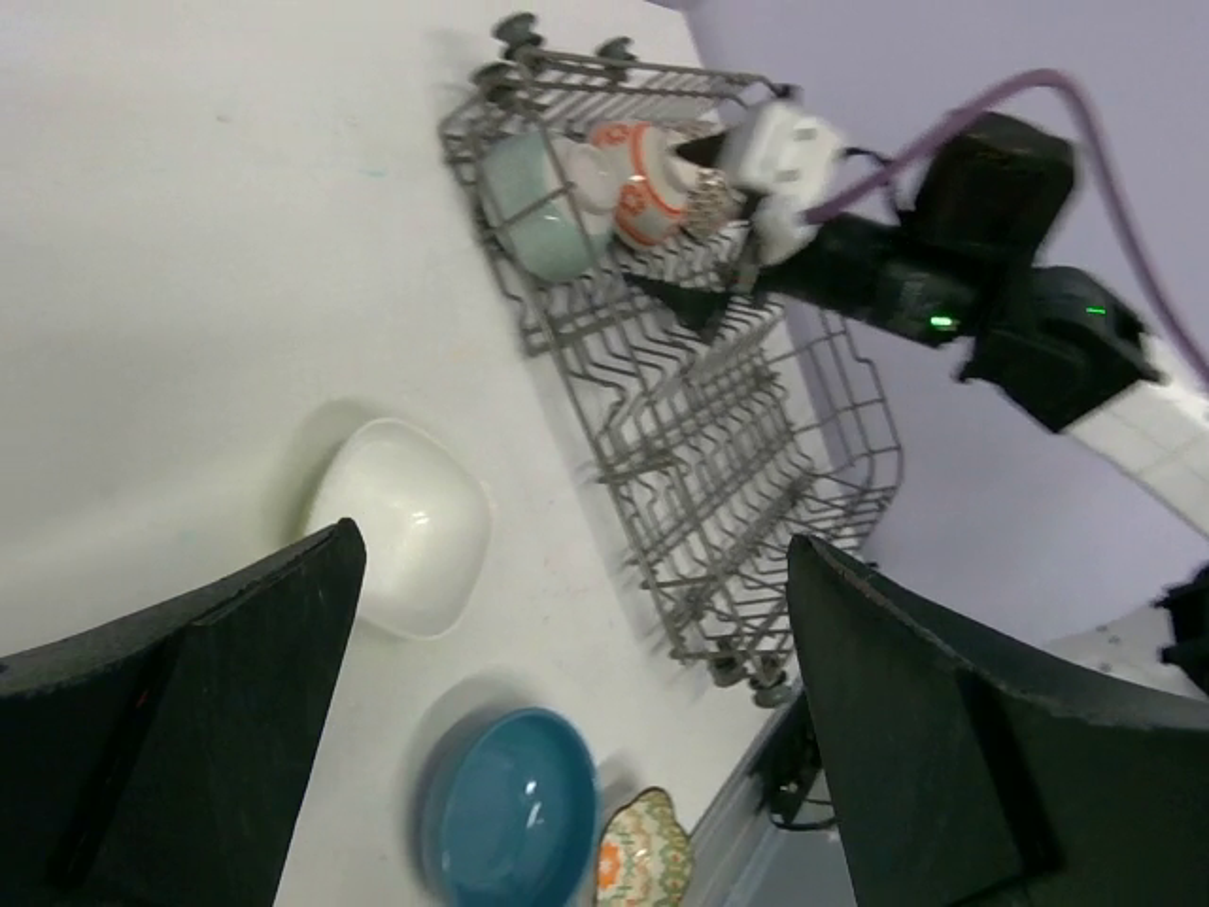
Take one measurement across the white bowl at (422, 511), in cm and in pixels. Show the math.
Actual size ~ 9.8 cm
Edge pixels: (319, 483), (477, 573)
Apparent size = sqrt((477 - 319)**2 + (573 - 483)**2) = 182 px
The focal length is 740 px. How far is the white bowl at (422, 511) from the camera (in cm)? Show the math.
Distance = focal length * actual size / apparent size = 740 * 9.8 / 182 = 39.8 cm
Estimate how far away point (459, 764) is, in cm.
38.5
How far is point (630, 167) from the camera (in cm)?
59.0
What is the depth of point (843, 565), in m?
0.119
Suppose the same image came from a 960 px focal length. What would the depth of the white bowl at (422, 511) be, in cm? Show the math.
Distance = focal length * actual size / apparent size = 960 * 9.8 / 182 = 51.7 cm
